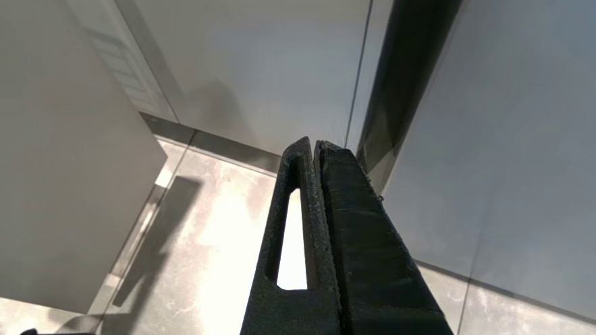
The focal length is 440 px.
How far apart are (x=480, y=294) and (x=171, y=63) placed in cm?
67.0

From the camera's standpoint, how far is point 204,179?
842mm

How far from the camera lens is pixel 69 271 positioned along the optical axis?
58.2 cm

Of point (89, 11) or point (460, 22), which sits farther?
point (89, 11)

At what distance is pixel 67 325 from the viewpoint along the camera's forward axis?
2.410 feet

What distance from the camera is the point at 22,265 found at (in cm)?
48.2

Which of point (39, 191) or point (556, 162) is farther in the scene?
point (39, 191)

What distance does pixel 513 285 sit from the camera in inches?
28.53

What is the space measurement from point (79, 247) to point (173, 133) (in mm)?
343

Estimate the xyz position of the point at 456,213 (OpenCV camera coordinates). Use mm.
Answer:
(196, 57, 546)

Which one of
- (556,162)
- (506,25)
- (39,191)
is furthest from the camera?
(39,191)

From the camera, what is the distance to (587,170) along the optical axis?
37.3 centimetres

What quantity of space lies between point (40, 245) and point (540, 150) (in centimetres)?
53.7

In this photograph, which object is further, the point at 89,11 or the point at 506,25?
the point at 89,11

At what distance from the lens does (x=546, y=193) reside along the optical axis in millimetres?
430

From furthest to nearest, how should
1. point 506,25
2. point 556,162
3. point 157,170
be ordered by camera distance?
point 157,170 → point 556,162 → point 506,25

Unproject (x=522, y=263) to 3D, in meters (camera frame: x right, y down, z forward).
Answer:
(0.316, 0.136, 0.620)

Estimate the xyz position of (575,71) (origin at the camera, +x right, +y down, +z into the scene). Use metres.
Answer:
(0.180, -0.063, 0.288)

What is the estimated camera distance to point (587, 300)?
66.4 cm

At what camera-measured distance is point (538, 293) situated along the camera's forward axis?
2.341 ft

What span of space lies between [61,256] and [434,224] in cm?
49.9

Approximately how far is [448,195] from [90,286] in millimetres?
538

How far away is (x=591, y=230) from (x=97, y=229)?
0.62m
